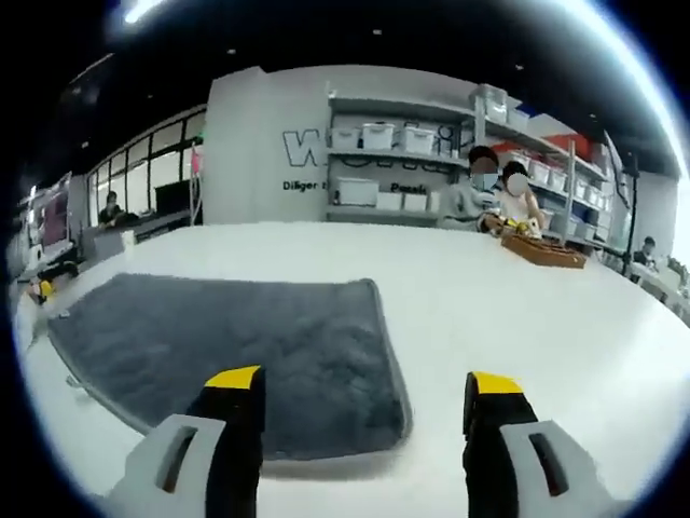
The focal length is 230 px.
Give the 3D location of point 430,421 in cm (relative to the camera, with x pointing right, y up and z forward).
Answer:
(6.2, -12.8, 15.6)

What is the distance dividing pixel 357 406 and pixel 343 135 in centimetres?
226.7

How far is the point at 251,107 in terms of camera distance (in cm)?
207.2

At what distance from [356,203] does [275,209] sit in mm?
1068

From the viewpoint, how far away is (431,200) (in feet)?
7.366

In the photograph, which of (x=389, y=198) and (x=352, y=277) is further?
(x=389, y=198)

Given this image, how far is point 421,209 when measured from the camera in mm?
2285

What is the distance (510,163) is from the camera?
51.68 inches

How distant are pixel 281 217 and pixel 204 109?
2632 mm

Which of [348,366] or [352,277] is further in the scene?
[352,277]

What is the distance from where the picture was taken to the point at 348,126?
7.399 feet

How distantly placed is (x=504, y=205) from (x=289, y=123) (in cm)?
245.1

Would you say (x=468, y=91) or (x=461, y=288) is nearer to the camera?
(x=461, y=288)

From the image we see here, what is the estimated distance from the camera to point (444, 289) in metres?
0.409

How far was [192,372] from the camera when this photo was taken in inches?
6.82

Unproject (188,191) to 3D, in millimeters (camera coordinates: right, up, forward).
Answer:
(-2777, 1294, 2814)

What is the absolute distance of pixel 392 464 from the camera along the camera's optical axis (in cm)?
11.9
